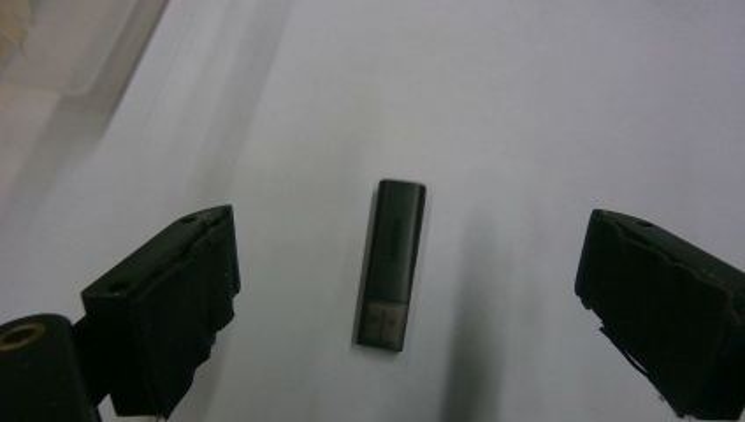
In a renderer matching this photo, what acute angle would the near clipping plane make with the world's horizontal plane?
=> About 20°
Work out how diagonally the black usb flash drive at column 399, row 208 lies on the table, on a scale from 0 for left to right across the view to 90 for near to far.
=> About 82°
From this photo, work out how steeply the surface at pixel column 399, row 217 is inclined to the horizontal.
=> About 1°
